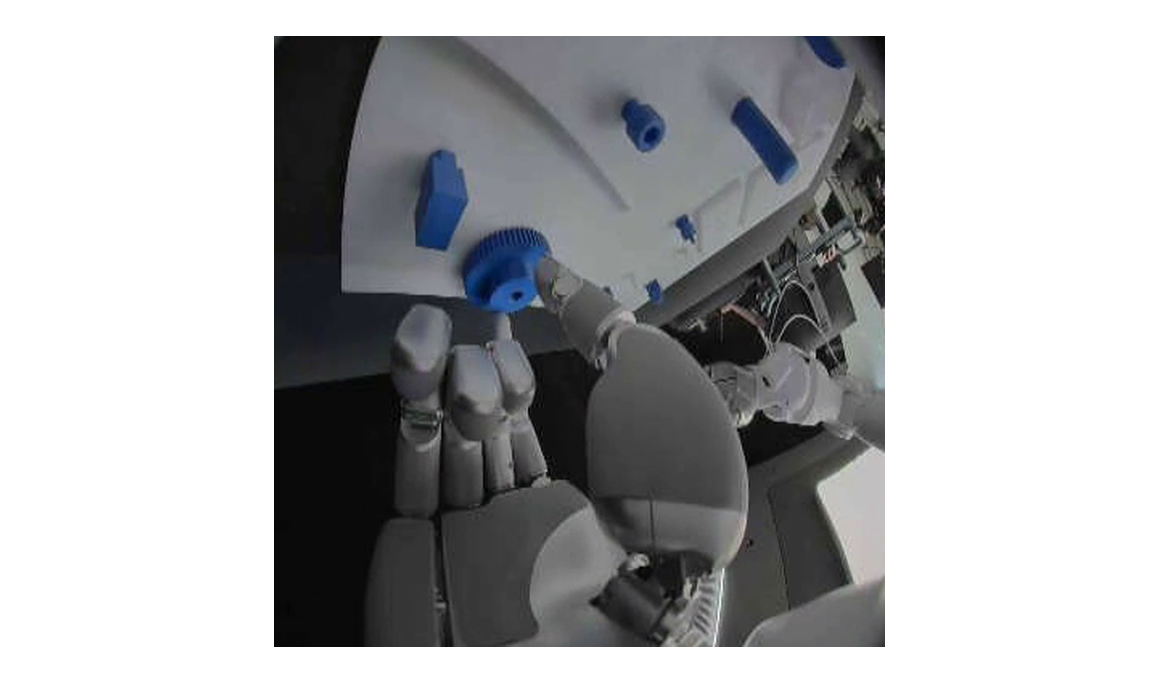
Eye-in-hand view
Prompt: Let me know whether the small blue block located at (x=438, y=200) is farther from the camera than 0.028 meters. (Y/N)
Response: Y

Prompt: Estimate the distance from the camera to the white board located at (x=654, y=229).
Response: Estimated at 0.180 meters.

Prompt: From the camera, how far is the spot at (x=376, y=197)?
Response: 0.056 meters, roughly.

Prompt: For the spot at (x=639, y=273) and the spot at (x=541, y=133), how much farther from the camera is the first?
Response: I'd say 0.178 meters.

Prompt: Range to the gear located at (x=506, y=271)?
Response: 0.116 meters from the camera.

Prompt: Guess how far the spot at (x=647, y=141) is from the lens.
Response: It's about 0.069 meters away.

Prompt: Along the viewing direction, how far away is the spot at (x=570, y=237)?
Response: Around 0.146 meters.

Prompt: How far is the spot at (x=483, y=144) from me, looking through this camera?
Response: Depth: 0.067 meters.

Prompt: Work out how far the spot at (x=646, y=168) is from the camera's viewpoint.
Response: It's roughly 0.112 meters from the lens.

